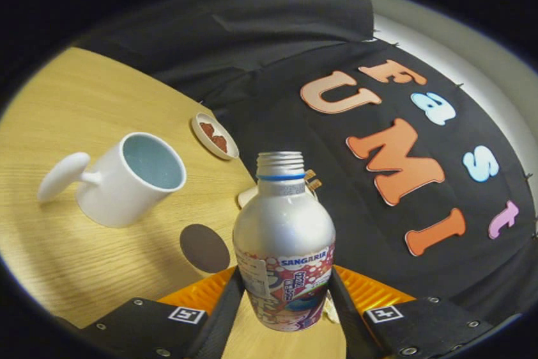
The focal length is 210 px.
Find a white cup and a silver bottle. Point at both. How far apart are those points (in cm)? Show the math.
White cup: at (128, 182), depth ≈ 11.8 cm
Silver bottle: at (282, 233), depth ≈ 10.3 cm
Offset in the image plane ≈ 11.3 cm
Depth offset = 11.8 − 10.3 = 1.5 cm
Straight-line distance = √(offset in the image plane² + depth offset²) = √(11.3² + 1.5²) = 11.4 cm
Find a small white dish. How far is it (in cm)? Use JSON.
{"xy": [215, 136], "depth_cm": 53.9}
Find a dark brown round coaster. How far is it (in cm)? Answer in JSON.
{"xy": [204, 247], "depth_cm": 28.2}
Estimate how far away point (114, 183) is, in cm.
11.6
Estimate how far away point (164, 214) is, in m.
0.242
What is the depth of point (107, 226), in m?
0.145
